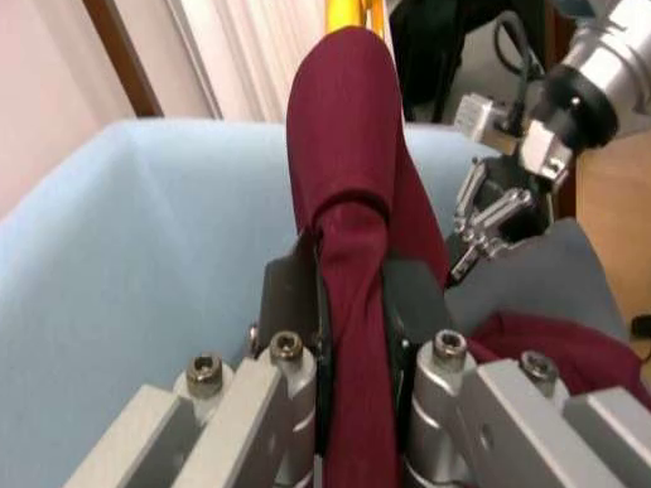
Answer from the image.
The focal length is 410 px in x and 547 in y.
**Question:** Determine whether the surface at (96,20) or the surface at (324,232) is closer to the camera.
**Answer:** the surface at (324,232)

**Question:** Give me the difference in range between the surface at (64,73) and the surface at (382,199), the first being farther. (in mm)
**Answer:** 580 millimeters

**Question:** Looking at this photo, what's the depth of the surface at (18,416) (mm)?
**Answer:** 386 millimeters

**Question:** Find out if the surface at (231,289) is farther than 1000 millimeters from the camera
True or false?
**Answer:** false

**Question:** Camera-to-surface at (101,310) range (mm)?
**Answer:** 503 millimeters

